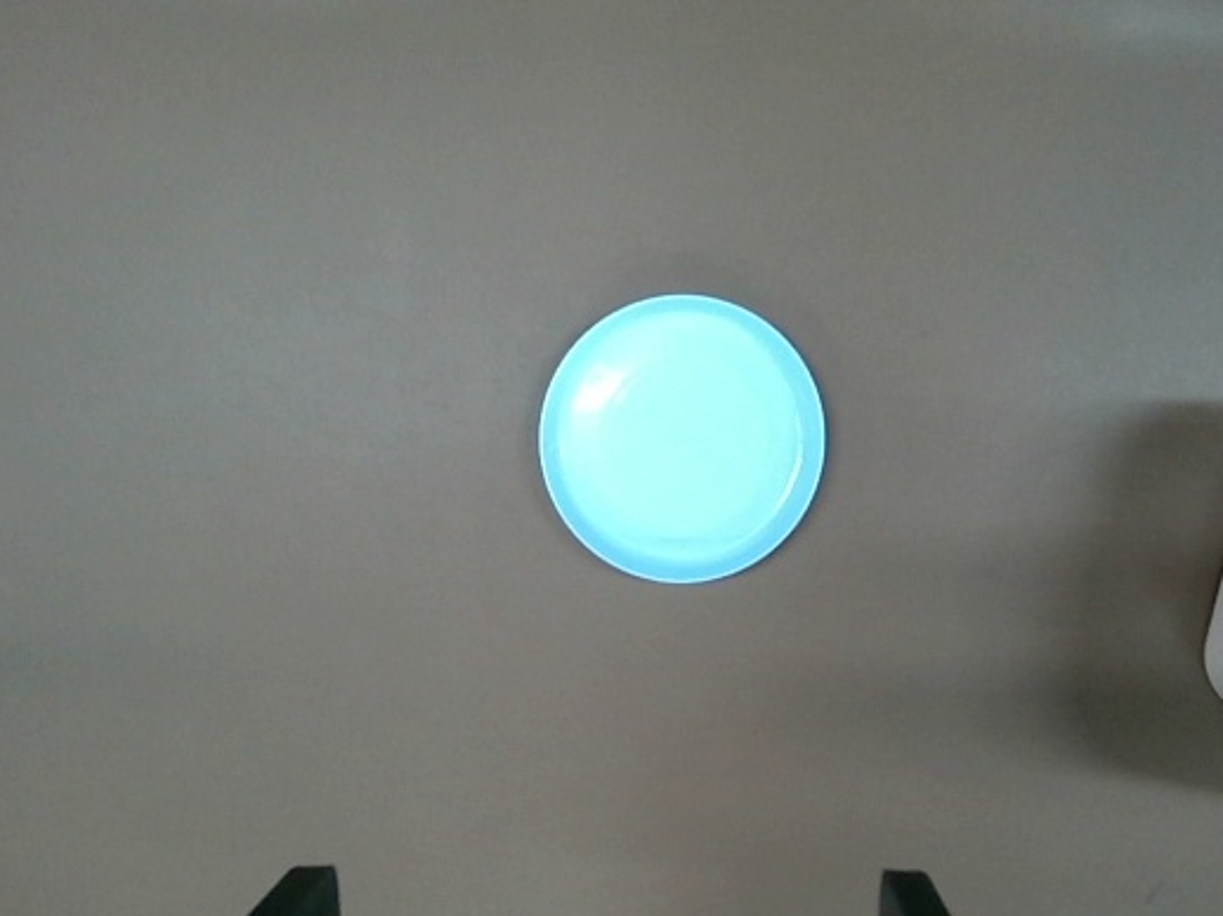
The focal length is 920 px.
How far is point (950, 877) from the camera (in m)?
0.647
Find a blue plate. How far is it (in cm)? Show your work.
Location: (683, 430)
Endpoints: (683, 296), (683, 581)
Size in pixels = 581 − 296 = 285 px
Real size ≈ 18.5 cm
Distance = focal length × real size ÷ size in pixels = 920 × 18.5 ÷ 285 = 59.7 cm
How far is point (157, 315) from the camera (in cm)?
61.6
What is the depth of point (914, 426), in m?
0.606
